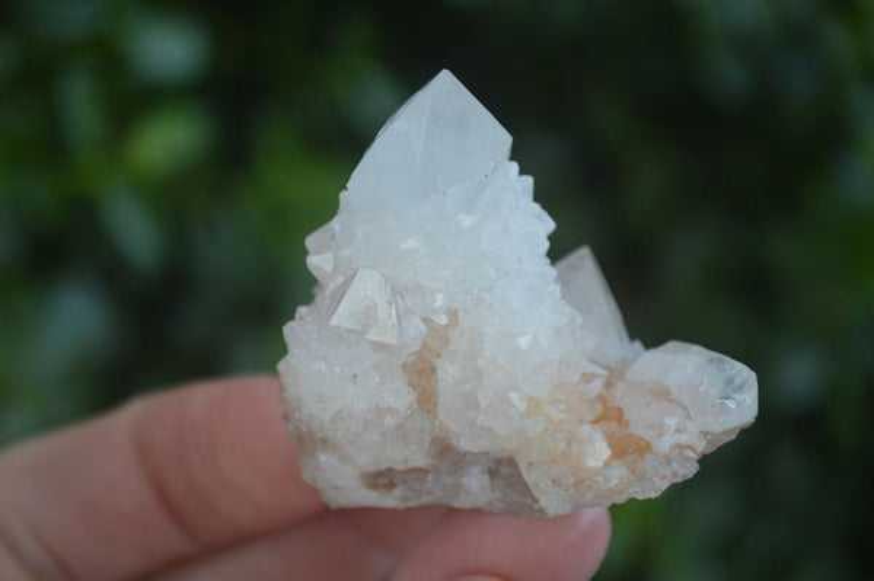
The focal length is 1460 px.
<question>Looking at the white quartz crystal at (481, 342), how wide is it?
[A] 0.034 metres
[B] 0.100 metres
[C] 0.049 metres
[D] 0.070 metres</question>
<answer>C</answer>
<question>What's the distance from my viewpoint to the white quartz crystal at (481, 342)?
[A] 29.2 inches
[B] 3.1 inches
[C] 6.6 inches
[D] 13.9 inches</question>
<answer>C</answer>
